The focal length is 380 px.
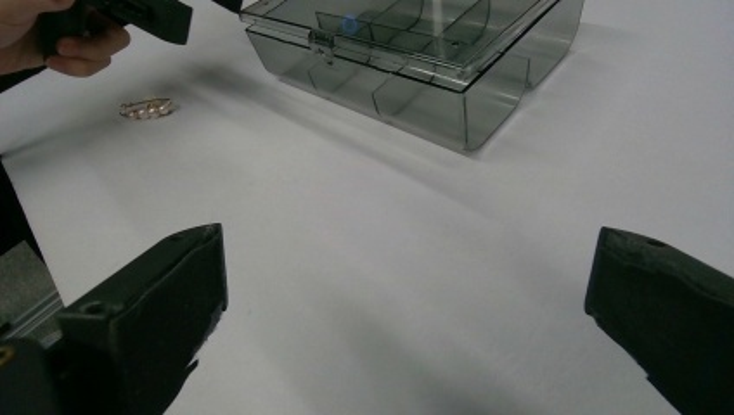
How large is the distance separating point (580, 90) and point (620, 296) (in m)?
0.172

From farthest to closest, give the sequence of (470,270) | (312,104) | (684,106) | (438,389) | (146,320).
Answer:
(312,104) > (684,106) > (470,270) > (438,389) > (146,320)

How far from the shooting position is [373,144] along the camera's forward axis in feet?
0.745

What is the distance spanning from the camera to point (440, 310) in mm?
157

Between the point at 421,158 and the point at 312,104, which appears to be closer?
the point at 421,158

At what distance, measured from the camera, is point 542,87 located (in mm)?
221

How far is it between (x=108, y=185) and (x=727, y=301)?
0.324 m

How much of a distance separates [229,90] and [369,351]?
0.248 metres

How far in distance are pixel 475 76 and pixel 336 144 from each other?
9.8 centimetres

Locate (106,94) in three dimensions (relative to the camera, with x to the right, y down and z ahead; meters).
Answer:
(-0.253, -0.112, 0.364)

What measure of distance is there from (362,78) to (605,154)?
0.130 metres

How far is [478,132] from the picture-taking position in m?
0.192

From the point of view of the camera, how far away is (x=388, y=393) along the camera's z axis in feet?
0.468

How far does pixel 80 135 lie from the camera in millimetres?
326

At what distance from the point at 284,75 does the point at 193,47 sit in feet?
0.556

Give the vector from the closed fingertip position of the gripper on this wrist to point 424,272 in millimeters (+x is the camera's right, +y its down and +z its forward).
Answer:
(18, 20, 56)

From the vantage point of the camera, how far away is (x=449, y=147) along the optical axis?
206 millimetres

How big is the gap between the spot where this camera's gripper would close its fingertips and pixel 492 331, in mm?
66

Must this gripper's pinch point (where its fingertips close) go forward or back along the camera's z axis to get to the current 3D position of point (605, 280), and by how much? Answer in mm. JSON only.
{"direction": "back", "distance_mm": 29}

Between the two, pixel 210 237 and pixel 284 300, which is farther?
pixel 284 300

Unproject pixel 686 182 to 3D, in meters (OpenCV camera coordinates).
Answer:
(0.141, -0.012, 0.164)

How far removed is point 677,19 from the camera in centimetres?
22.9

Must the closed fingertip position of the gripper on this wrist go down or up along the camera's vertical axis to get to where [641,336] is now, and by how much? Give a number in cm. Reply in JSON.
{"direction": "down", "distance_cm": 1.8}

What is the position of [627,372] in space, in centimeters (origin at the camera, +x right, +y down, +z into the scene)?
(9.0, 5.6, 12.8)

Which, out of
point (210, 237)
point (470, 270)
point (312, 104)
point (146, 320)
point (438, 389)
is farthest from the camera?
point (312, 104)

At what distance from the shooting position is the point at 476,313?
0.500 feet

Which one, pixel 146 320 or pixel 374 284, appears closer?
pixel 146 320
